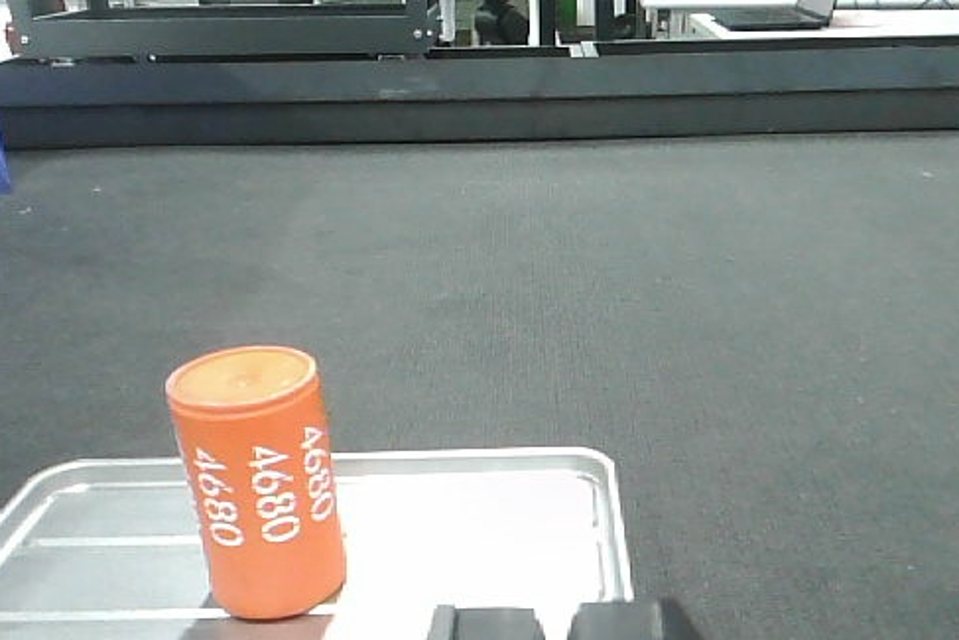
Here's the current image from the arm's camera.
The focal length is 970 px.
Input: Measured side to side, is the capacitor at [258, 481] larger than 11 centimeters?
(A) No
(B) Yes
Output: A
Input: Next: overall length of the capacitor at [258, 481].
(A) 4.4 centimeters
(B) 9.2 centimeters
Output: B
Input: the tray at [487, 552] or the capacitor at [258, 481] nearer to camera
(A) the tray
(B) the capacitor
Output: B
